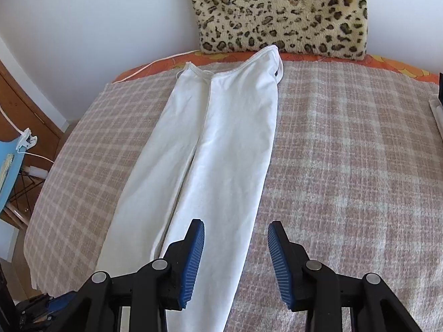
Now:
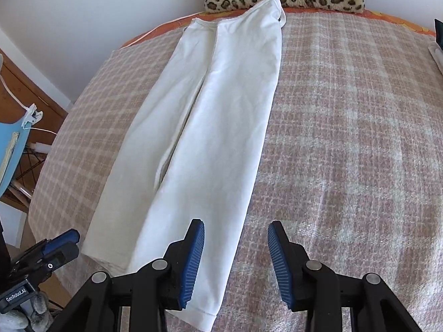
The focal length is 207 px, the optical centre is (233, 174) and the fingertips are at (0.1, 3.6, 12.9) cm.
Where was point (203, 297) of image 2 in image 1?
out of view
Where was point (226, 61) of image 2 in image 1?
[220, 127]
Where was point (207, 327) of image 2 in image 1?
out of view
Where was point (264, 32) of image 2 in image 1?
[260, 95]
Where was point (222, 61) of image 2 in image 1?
[216, 127]
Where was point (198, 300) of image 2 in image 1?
out of view
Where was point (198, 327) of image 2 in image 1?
out of view
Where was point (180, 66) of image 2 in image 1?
[173, 125]
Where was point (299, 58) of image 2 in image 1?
[295, 128]
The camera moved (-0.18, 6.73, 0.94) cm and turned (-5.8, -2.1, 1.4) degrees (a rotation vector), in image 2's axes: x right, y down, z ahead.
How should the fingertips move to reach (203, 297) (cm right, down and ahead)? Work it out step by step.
In image 1: out of view, so can't triangulate
Depth: about 14.5 cm
Right of the camera: about -2.4 cm
Down from the camera: about 10.1 cm
Offset = (right, down, depth) - fingertips = (-2.4, 10.1, 14.5) - (0.1, 3.6, 12.9) = (-2.5, 6.5, 1.6) cm
If I closed now, would that point be between the fingertips? no
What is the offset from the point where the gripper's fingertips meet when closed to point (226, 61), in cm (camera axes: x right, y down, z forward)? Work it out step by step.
In image 1: (220, 127)
Lens distortion: too large to triangulate
Depth: about 24.8 cm
Right of the camera: about -0.9 cm
Down from the camera: about -15.1 cm
Offset = (right, down, depth) - fingertips = (-0.9, -15.1, 24.8) - (0.1, 3.6, 12.9) = (-1.0, -18.7, 11.9) cm
If I closed now, would that point be between the fingertips? no
